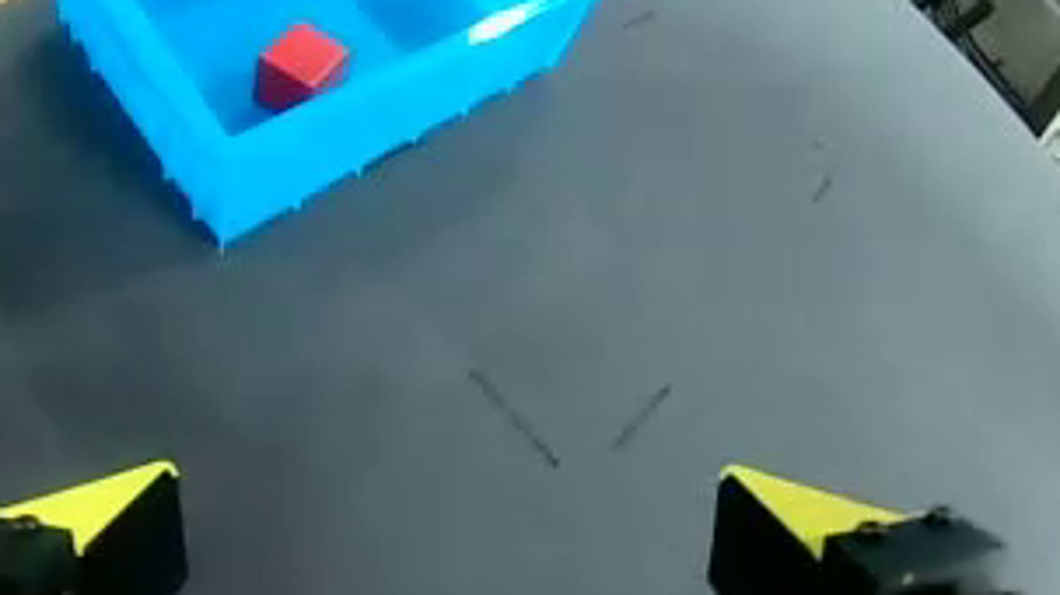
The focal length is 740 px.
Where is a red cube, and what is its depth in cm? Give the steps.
Position in the image: (299, 61)
Endpoints: (261, 104), (328, 37)
Size in pixels = sqrt((328 - 261)^2 + (104 - 37)^2) = 95 px
True size ≈ 4.2 cm
Depth = focal length * true size / size in pixels = 740 * 4.2 / 95 = 32.7 cm
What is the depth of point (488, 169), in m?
0.351
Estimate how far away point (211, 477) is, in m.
0.235
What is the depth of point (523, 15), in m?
0.309
